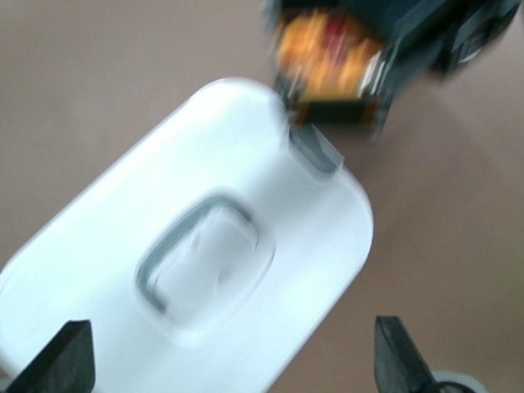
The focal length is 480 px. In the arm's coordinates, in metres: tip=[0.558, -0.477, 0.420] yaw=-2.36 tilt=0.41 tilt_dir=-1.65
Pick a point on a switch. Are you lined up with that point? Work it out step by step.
Switch: pixel (204, 264)
Spot straight below the gripper: (161, 271)
Offset right in the image ≈ 0.040 m
Offset up in the image ≈ 0.005 m
Image right, in the arm's axes = (cos(yaw), sin(yaw)) = (cos(-2.36), sin(-2.36)) = (-0.710, -0.704)
Image up, in the arm's axes = (-sin(yaw), cos(yaw)) = (0.704, -0.710)
Move = offset right × image right + offset up × image up = 0.040 × (-0.710, -0.704) + 0.005 × (0.704, -0.710) = (-0.025, -0.032) m
New position = tip + move = (0.558, -0.477) + (-0.025, -0.032) = (0.533, -0.509) m
Length of the move = √((-0.025)² + (-0.032)²) = 0.041 m
Lined up (within 0.02 m)? 0.041 ≥ 0.02, so no
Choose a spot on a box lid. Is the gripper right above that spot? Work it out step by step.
Box lid: pixel (239, 217)
Spot straight below the gripper: (161, 271)
Offset right in the image ≈ 0.073 m
Offset up in the image ≈ 0.048 m
Image right, in the arm's axes = (cos(yaw), sin(yaw)) = (cos(-2.36), sin(-2.36)) = (-0.710, -0.704)
Image up, in the arm's axes = (-sin(yaw), cos(yaw)) = (0.704, -0.710)
Move = offset right × image right + offset up × image up = 0.073 × (-0.710, -0.704) + 0.048 × (0.704, -0.710) = (-0.018, -0.085) m
New position = tip + move = (0.558, -0.477) + (-0.018, -0.085) = (0.540, -0.562) m
Length of the move = √((-0.018)² + (-0.085)²) = 0.087 m
Lined up (within 0.02 m)? 0.087 ≥ 0.02, so no
